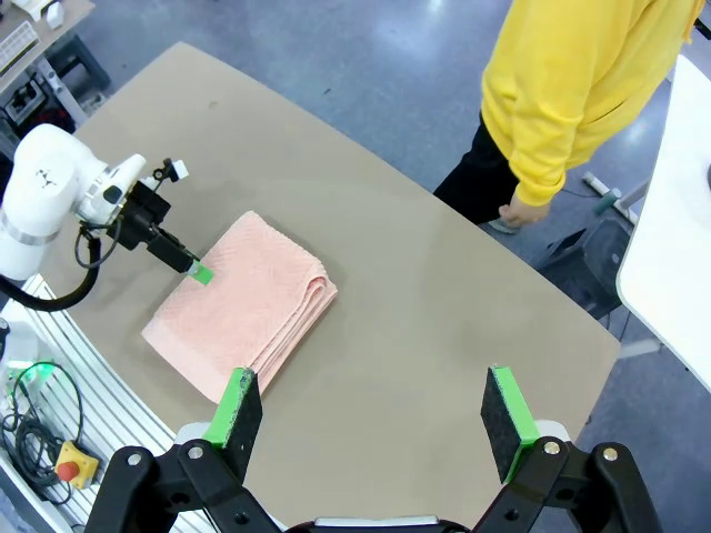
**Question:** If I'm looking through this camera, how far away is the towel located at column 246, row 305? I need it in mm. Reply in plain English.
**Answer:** About 579 mm from the camera.

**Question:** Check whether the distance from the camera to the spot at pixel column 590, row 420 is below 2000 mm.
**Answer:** Yes

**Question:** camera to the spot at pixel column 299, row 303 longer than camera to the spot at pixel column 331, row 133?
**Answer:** No

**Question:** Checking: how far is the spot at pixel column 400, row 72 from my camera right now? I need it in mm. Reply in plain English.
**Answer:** Its depth is about 1922 mm.

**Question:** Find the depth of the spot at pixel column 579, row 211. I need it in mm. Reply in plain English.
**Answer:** It's about 1751 mm away.

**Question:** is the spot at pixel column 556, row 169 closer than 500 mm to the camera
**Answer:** No

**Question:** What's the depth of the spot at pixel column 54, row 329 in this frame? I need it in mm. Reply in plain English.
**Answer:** Around 734 mm.

